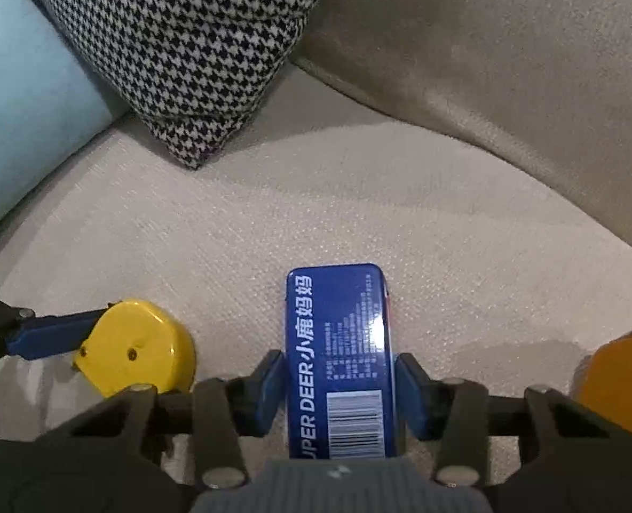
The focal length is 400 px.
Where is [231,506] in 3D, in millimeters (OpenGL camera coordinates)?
(-13, -35, -47)

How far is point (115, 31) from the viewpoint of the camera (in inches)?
6.16

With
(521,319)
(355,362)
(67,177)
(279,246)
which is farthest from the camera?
(67,177)

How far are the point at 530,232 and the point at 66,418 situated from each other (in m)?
0.25

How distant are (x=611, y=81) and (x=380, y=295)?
0.473 ft

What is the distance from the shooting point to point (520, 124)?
0.17 meters

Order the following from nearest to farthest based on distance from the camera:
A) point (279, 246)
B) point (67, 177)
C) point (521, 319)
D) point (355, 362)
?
point (355, 362), point (521, 319), point (279, 246), point (67, 177)

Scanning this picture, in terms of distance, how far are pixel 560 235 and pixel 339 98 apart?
0.14 meters

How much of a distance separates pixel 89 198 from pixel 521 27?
0.24 meters

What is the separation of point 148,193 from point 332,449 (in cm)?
15.5

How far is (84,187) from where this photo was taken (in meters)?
0.20

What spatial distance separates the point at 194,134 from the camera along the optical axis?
187mm

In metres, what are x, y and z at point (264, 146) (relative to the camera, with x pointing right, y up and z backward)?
(-0.028, 0.058, -0.203)

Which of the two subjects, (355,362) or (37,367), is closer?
(355,362)

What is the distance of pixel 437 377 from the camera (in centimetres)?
14.8

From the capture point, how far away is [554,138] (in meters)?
0.17

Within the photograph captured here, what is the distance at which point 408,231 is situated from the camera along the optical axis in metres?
0.18

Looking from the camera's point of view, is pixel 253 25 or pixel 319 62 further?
pixel 319 62

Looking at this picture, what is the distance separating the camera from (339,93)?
8.66 inches

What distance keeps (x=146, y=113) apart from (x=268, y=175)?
7.4 centimetres

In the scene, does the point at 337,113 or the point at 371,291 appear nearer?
the point at 371,291

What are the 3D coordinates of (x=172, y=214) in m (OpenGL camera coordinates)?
(-0.072, 0.022, -0.191)

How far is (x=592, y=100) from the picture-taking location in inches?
5.54
